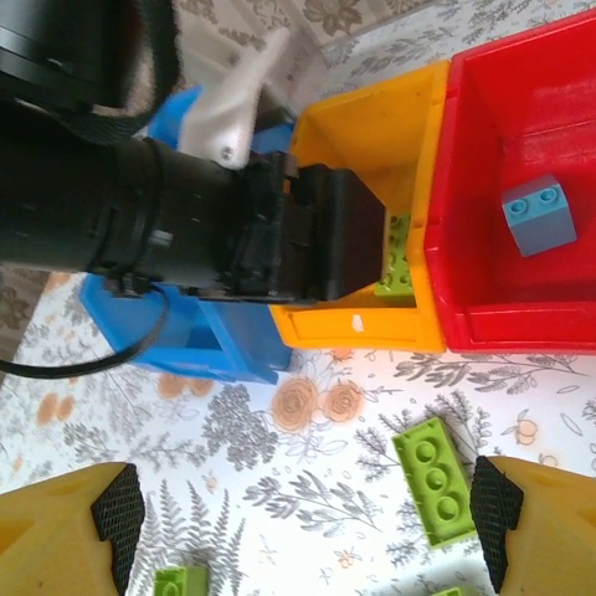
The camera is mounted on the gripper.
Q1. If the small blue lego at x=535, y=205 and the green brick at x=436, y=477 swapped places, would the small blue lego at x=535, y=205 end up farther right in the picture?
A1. no

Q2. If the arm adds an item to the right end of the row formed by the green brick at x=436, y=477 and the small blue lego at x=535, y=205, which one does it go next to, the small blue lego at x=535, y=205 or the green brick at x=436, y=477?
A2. the small blue lego

